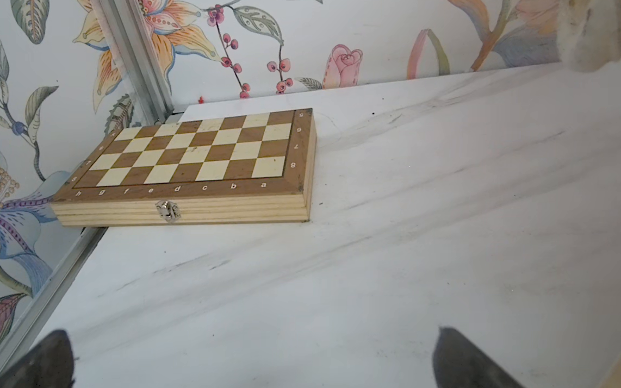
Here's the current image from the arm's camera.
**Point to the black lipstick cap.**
Black lipstick cap not found

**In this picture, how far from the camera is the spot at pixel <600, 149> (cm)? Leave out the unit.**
32.0

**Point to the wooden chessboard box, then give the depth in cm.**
<189, 164>, 32.2cm

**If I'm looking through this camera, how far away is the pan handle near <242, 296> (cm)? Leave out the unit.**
No pan handle in view

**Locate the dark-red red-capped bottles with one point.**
No dark-red red-capped bottles visible

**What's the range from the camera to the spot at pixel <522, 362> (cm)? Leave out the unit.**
21.4

